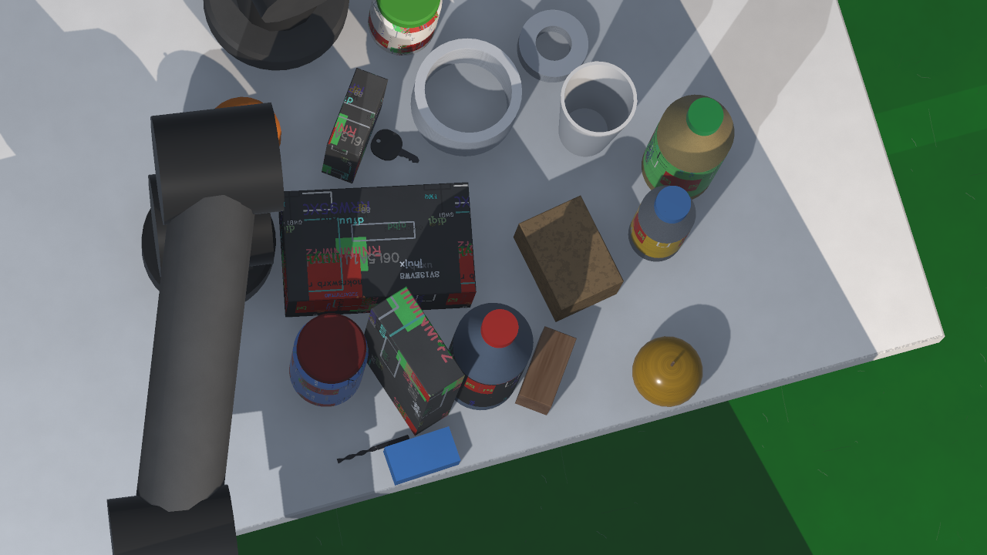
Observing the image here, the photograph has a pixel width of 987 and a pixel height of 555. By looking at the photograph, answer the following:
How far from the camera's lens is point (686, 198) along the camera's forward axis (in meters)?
3.421

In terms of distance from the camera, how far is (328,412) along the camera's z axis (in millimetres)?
3473

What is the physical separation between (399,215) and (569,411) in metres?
0.227

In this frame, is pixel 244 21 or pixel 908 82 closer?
pixel 244 21

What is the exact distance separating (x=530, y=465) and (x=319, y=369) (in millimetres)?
767

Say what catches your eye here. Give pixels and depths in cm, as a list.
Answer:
- jar [328,360]: 337.3 cm

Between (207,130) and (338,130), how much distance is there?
0.293m

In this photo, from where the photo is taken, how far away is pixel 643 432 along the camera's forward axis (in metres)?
4.124

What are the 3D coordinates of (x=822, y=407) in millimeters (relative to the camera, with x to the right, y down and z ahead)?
(338, 133, 4146)

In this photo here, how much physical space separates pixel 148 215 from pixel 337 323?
0.678 ft

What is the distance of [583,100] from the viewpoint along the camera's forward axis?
352.9 cm

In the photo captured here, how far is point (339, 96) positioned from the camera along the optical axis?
3.536 metres

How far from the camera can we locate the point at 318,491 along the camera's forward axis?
3457 millimetres

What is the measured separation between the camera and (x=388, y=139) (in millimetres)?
3528

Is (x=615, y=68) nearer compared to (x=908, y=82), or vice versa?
(x=615, y=68)

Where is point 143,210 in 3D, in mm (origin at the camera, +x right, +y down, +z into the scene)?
(-303, -58, 3498)

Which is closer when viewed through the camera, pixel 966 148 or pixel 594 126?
pixel 594 126

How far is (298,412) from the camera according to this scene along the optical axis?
11.387 feet
